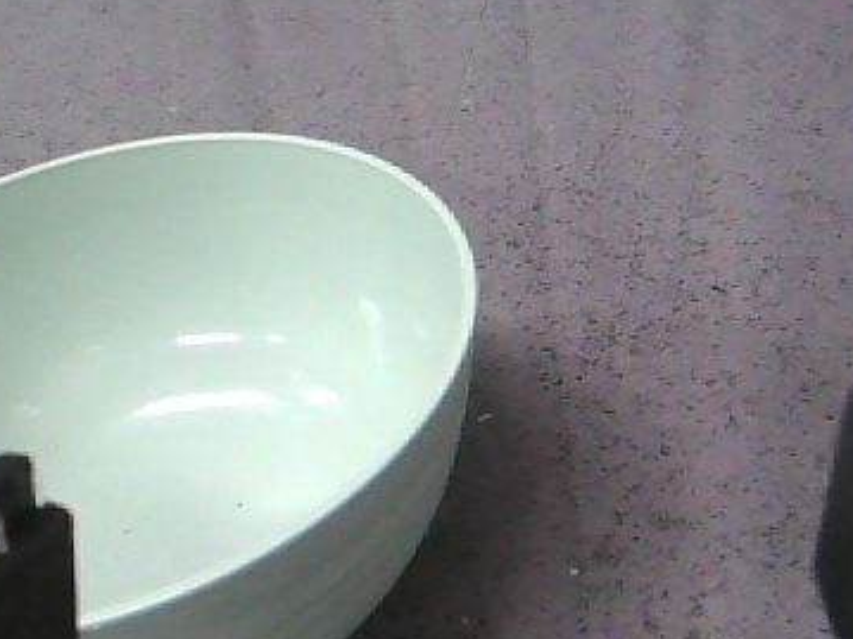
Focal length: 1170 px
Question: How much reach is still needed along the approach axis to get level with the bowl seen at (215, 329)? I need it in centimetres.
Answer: Roughly 26.9 centimetres ahead of the tips.

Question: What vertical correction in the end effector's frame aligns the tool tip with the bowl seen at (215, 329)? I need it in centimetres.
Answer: The gripper should go 11.2 centimetres down.

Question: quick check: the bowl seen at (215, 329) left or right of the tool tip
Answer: The bowl seen at (215, 329)? left.

